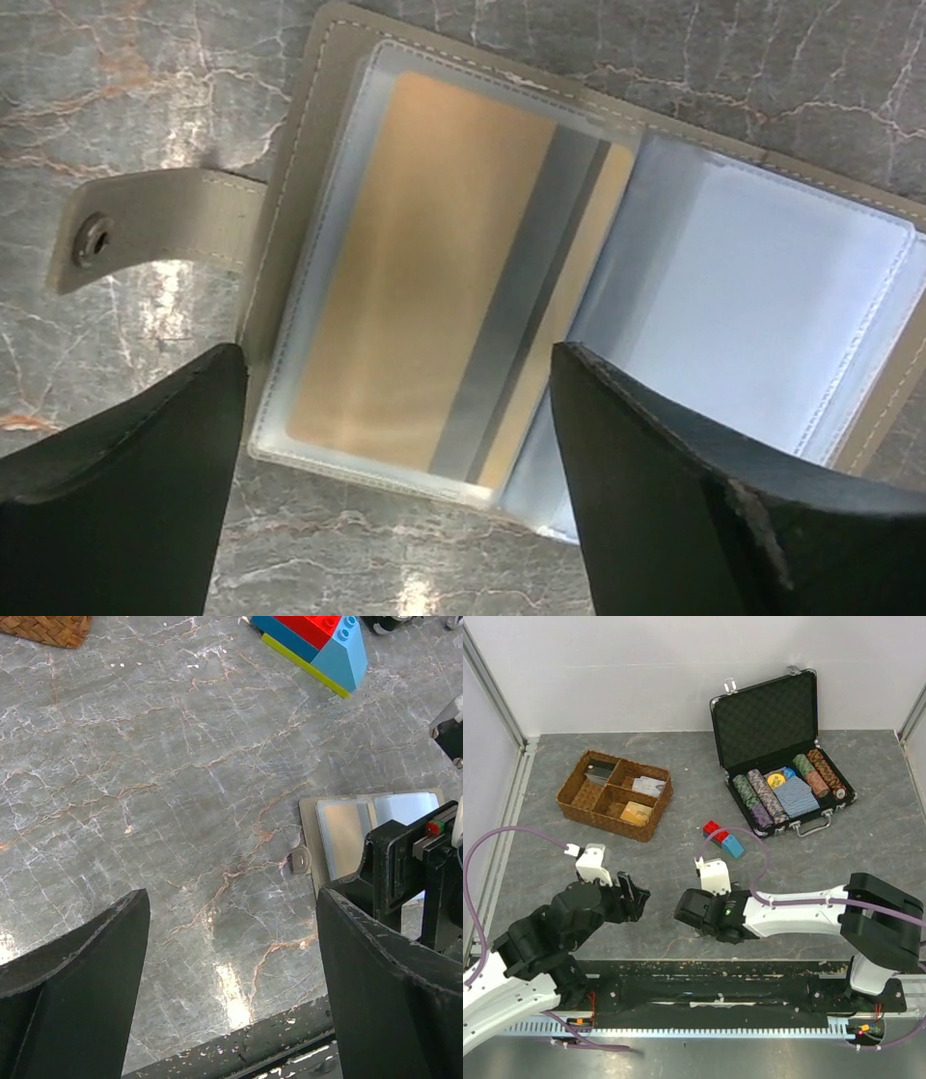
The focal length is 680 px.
How far are the gripper fingertips from the gold card seen at column 432, row 262? A rough figure will do. Say it as you would aloud.
=> two centimetres
Right or left: which way to slide the gripper toward the card holder seen at column 622, row 200?
=> right
